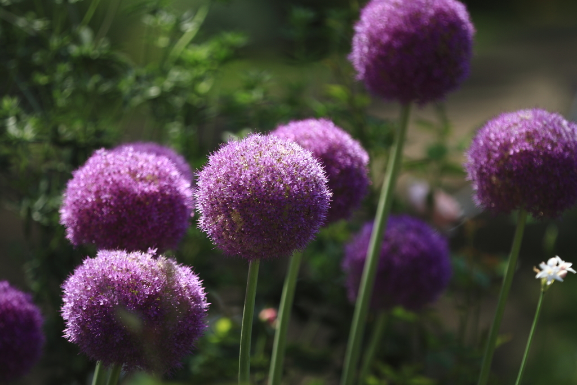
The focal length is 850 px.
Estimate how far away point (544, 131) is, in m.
0.774
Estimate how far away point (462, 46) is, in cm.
87.7
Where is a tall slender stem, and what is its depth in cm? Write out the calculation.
Pixel: (373, 345)
Edge pixels: (360, 383), (384, 310)
Size in the image = sqrt((384 - 360)^2 + (383 - 310)^2) = 77 px
Physical size: about 9.3 cm
Depth = focal length * physical size / size in the image = 850 * 9.3 / 77 = 102.7 cm
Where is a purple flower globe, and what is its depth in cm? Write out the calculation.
Pixel: (134, 310)
Edge pixels: (63, 297), (205, 322)
Size in the image = sqrt((205 - 63)^2 + (322 - 297)^2) = 144 px
Physical size: about 11.3 cm
Depth = focal length * physical size / size in the image = 850 * 11.3 / 144 = 66.7 cm
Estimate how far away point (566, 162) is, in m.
0.765
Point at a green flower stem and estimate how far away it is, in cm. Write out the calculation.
Pixel: (531, 337)
Edge pixels: (517, 384), (544, 288)
Size in the image = sqrt((544 - 517)^2 + (384 - 288)^2) = 100 px
Physical size: about 8.2 cm
Depth = focal length * physical size / size in the image = 850 * 8.2 / 100 = 69.7 cm
